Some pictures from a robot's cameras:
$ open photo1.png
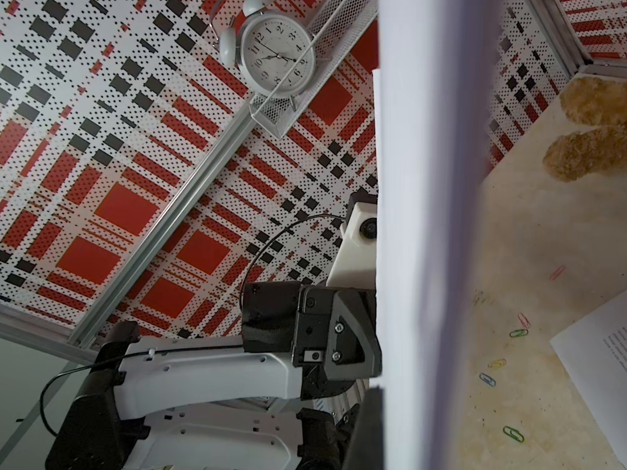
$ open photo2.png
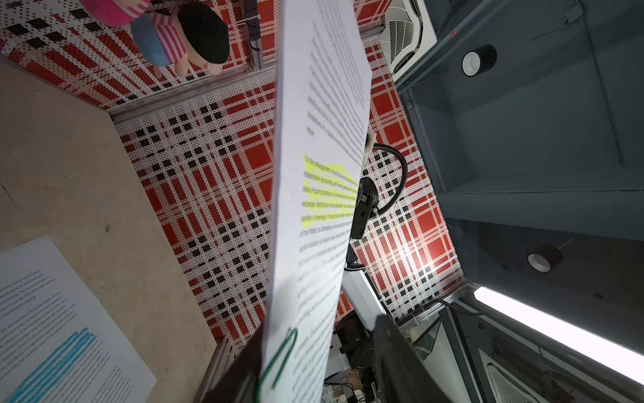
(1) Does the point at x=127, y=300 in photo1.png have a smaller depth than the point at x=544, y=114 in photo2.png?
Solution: Yes.
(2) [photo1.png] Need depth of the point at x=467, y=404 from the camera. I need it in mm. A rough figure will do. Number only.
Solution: 490
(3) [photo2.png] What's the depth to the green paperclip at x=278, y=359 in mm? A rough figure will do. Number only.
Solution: 75
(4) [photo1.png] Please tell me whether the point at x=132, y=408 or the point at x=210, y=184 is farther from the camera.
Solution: point at x=210, y=184
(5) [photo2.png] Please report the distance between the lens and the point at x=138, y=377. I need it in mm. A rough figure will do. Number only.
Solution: 396
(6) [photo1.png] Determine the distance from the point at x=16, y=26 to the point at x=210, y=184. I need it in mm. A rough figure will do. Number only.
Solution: 306
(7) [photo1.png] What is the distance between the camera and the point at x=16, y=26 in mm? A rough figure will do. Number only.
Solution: 554
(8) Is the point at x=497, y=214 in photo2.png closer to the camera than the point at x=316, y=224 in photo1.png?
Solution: No.
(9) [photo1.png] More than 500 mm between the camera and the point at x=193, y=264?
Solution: Yes.
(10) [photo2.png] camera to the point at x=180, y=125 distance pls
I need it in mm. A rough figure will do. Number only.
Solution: 750
